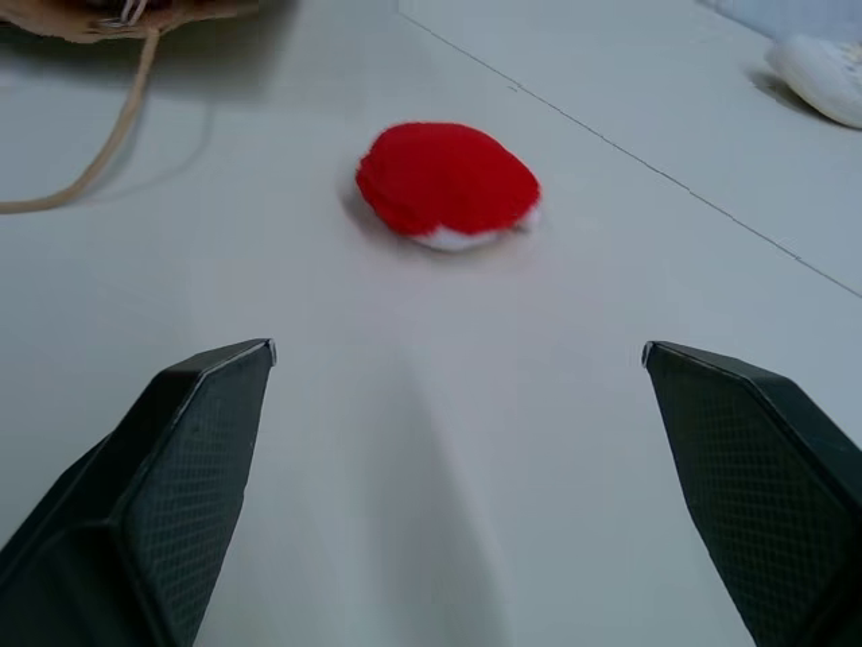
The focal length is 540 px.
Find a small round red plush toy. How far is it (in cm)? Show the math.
Pixel: (441, 182)
Edge pixels: (358, 186), (539, 186)
Size in pixels = 539 - 358 = 181 px
Physical size ~ 7.6 cm
Depth = focal length * physical size / size in pixels = 540 * 7.6 / 181 = 22.7 cm
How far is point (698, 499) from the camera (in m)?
0.082
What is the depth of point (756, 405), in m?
0.069
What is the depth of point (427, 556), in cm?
13.9
